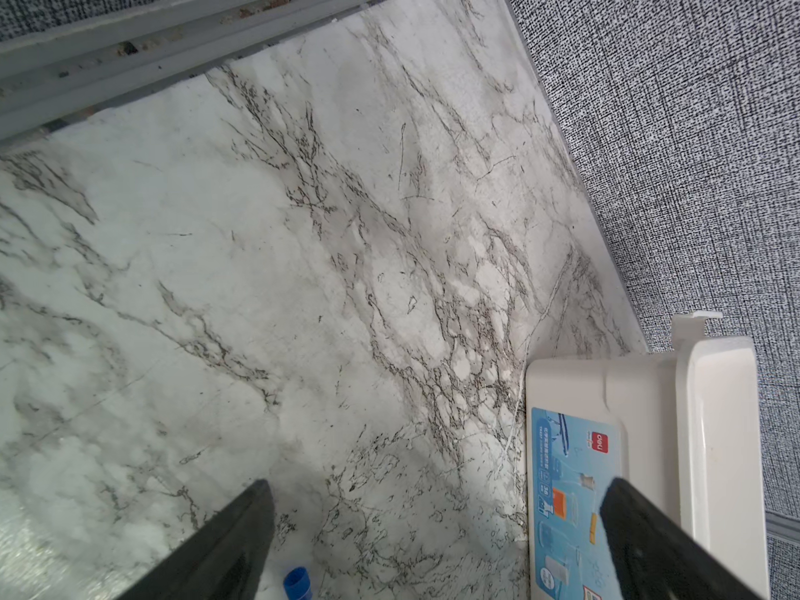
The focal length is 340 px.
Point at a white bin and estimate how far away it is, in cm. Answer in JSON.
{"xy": [654, 419], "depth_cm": 27.0}
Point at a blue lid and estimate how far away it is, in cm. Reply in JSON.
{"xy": [298, 580], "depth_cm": 23.2}
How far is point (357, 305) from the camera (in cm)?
27.5
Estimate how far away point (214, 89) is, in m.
0.22
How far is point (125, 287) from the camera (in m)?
0.19
